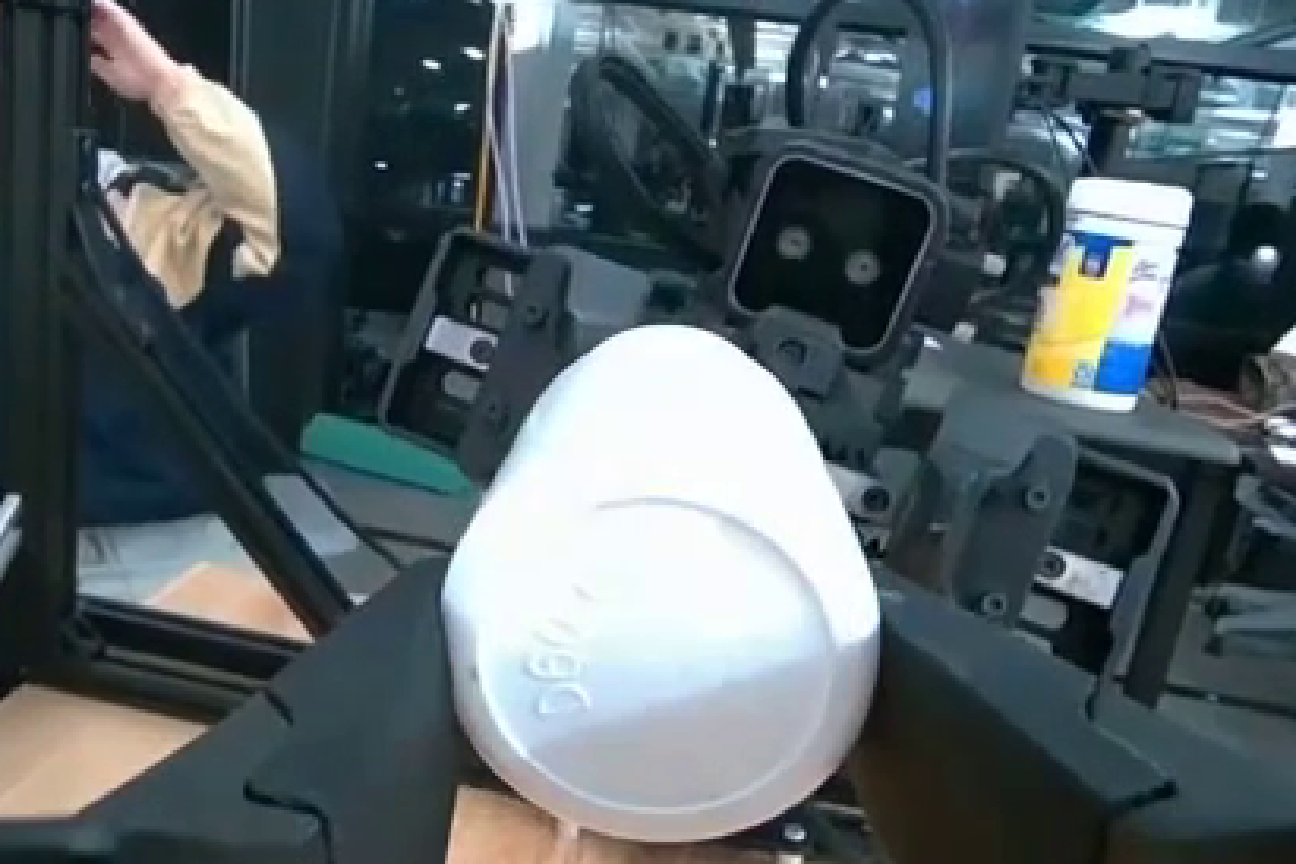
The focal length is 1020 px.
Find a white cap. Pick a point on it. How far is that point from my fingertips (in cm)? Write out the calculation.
Where the fingertips would meet: at (662, 598), depth ≈ 10.9 cm
White cap: at (660, 607), depth ≈ 8.4 cm
Forward = object depth - fingertip depth = 8.4 - 10.9 = -2.5 cm
Right of the fingertips ≈ -0.3 cm
Down from the fingertips ≈ -0.4 cm
Distance = √(forward² + right² + down²) = √((-2.5)² + (-0.3)² + (-0.4)²) = 2.5 cm
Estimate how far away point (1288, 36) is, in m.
3.131
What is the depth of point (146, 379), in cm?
49.0
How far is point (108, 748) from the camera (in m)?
0.504
